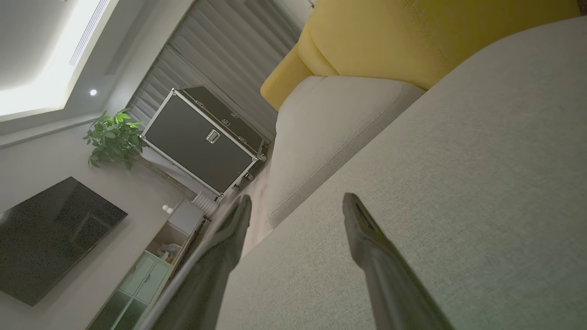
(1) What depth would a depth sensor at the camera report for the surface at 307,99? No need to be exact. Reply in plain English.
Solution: The picture puts the surface at 307,99 at a depth of 5 ft.
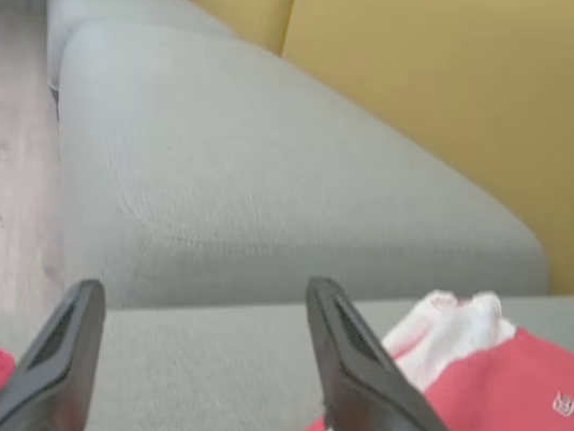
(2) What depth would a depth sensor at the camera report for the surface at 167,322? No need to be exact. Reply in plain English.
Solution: The picture puts the surface at 167,322 at a depth of 1 ft.
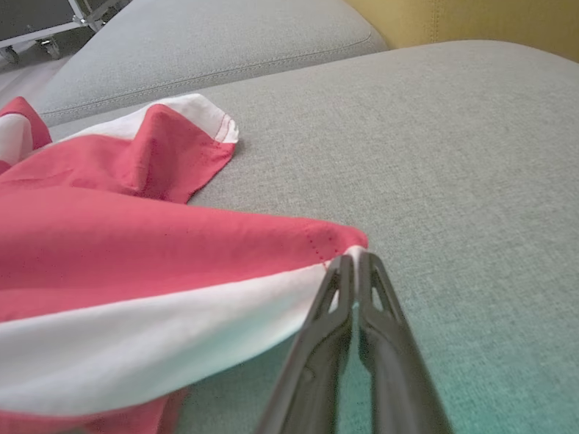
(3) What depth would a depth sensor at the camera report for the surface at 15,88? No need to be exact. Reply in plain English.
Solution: The picture puts the surface at 15,88 at a depth of 7 ft.
